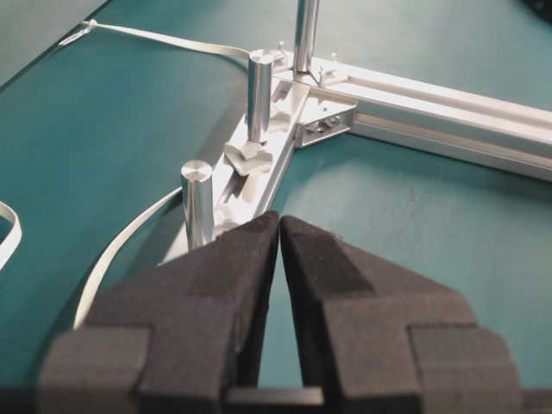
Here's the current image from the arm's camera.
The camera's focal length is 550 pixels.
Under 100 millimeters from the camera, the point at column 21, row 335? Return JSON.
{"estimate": false}
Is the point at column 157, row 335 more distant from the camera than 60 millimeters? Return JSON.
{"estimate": true}
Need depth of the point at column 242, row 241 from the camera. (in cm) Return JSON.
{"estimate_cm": 12.9}
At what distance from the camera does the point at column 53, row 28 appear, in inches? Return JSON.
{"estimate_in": 15.3}
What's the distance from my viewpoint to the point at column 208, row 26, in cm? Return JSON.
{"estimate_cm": 41.7}
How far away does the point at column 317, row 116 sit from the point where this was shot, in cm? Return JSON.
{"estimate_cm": 31.3}
